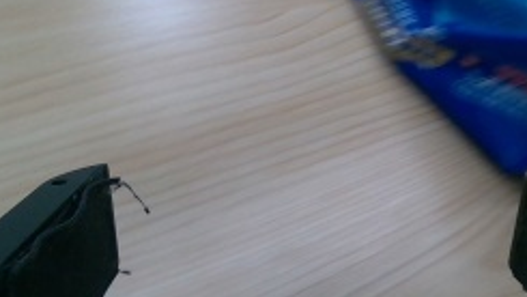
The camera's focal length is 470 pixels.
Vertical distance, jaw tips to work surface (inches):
1.5
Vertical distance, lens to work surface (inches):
5.2
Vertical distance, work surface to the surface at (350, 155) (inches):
0.0
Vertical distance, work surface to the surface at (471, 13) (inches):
1.0
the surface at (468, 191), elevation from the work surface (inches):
0.0
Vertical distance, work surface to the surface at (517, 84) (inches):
0.9
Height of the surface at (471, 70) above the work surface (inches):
0.7
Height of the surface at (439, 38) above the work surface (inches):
0.8
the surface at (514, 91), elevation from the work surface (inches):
0.8
